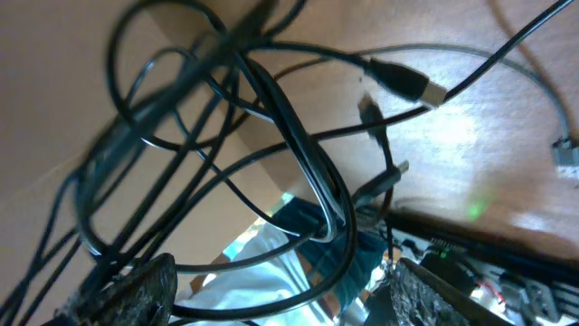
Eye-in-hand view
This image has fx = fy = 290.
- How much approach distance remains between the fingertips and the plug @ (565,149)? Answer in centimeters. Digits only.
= 12
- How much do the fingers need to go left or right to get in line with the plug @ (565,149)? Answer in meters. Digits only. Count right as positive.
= 0.20
